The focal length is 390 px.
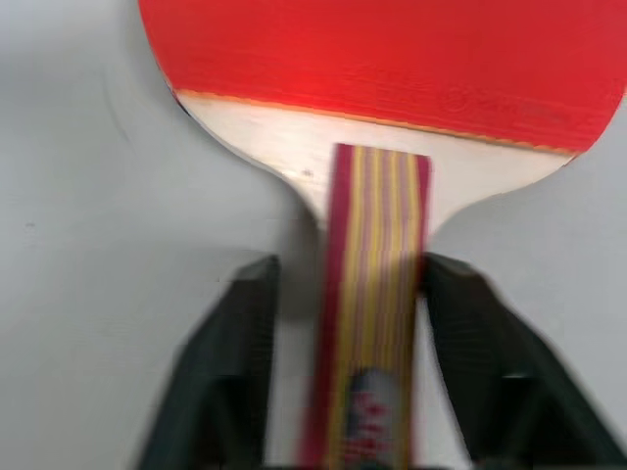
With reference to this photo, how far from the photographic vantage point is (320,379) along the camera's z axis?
8.7 centimetres

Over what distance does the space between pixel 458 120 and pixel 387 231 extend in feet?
0.139

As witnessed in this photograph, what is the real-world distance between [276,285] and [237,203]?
0.113 feet

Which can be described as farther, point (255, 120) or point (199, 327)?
point (255, 120)

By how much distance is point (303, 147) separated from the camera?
0.106 metres

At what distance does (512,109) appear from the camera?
0.114 m

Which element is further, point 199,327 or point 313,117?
point 313,117

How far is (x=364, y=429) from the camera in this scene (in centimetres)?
8.2

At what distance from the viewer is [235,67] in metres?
0.108

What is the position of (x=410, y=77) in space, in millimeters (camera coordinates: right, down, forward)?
(29, -45, 111)

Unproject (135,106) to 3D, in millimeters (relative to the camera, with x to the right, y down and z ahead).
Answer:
(-56, -41, 123)

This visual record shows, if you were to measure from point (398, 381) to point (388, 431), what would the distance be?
11 mm

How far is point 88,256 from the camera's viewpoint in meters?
0.114

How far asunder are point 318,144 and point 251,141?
19mm

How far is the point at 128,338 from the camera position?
110 millimetres

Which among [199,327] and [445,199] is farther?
[445,199]

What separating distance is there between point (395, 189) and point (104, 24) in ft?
0.359

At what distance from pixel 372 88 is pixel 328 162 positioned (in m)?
0.026

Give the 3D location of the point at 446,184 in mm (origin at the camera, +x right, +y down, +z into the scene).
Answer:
(38, -14, 108)

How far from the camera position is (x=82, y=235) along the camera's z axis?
11.5cm

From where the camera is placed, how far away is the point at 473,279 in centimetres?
7.9
